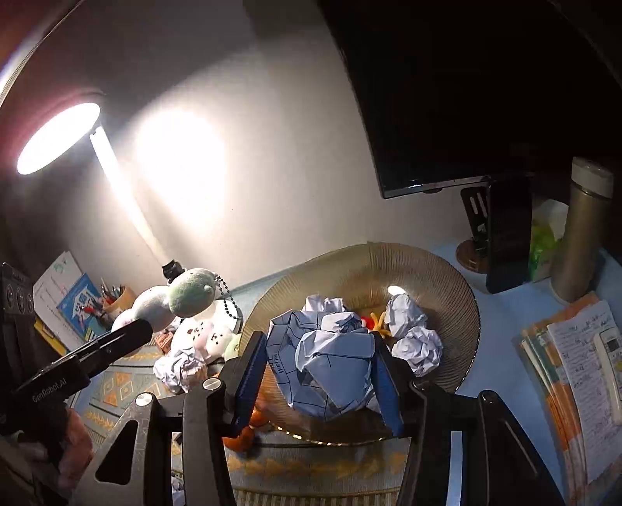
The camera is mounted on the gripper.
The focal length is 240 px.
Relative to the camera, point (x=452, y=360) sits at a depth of 20 centimeters.
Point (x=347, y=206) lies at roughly 36 centimeters from the camera.
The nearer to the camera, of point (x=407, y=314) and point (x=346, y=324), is point (x=346, y=324).
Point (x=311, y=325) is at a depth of 12 centimeters.
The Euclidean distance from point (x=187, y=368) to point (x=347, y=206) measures 35 centimeters.
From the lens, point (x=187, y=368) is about 29 centimeters away.
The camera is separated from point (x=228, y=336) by 34 centimeters.
